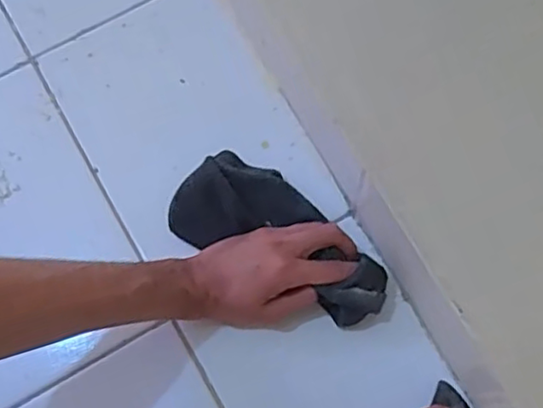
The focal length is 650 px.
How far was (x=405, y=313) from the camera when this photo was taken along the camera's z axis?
566 mm

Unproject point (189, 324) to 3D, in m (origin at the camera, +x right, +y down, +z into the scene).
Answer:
(-0.071, 0.106, 0.564)

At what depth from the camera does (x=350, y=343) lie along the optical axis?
1.837 ft

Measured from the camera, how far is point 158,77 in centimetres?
65.7

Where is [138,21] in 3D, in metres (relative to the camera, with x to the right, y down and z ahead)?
(-0.136, -0.186, 0.682)

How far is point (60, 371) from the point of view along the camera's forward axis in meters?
0.57

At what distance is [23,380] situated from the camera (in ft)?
1.85

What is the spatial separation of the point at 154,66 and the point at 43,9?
13.5 centimetres

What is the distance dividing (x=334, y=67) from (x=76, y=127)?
0.26m

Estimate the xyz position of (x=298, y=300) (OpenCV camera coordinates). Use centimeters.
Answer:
(2.3, 8.1, 54.1)

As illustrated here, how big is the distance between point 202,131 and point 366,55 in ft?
0.56

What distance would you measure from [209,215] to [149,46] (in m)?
0.20

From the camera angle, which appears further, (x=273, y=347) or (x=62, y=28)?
(x=62, y=28)

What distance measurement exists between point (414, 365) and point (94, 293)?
0.27 m

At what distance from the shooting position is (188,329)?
56.4cm

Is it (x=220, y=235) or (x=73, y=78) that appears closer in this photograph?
(x=220, y=235)

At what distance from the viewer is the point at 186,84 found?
2.142 ft

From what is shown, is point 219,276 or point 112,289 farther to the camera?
point 219,276

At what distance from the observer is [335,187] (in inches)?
24.12

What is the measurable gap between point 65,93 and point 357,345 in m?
0.38

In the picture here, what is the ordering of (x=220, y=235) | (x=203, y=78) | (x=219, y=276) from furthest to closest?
(x=203, y=78) > (x=220, y=235) > (x=219, y=276)

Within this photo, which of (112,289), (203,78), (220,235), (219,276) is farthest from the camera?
(203,78)

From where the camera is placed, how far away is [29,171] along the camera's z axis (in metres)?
0.63
